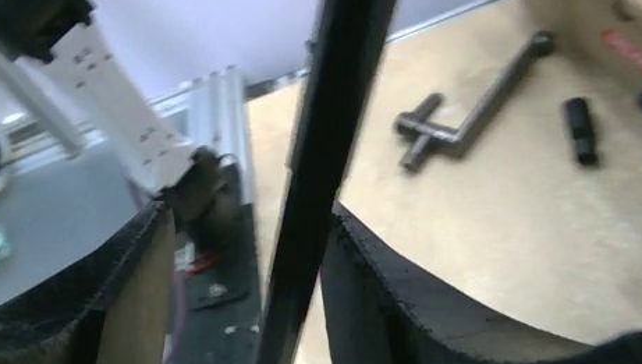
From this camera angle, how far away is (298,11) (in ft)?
2.827

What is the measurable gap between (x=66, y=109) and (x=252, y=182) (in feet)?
1.229

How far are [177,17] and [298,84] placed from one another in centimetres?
20.3

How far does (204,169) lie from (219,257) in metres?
0.124

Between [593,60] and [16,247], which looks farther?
[16,247]

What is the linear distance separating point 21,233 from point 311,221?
2.913 ft

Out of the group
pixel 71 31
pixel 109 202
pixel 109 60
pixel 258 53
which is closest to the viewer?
pixel 71 31

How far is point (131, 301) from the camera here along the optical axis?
8.8 centimetres

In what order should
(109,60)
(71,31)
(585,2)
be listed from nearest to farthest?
(71,31), (109,60), (585,2)

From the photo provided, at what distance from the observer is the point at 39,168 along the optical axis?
95.5 cm

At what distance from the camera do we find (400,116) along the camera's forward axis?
0.727 meters

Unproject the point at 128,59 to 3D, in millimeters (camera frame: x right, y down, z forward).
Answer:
(-297, -189, 899)

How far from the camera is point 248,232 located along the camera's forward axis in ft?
2.370

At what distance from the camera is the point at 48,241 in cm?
84.0

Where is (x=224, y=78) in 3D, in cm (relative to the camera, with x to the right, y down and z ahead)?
(-15.0, -16.0, 92.3)

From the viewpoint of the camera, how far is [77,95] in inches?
19.66

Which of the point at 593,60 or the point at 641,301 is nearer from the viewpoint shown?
the point at 641,301

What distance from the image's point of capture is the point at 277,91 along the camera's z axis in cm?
87.5

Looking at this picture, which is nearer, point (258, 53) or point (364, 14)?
point (364, 14)

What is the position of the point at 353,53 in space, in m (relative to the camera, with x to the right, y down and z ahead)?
(0.004, -0.019, 0.088)

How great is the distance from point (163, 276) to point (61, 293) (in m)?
0.022

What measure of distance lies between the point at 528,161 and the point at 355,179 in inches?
7.44

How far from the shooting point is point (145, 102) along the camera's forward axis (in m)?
0.554
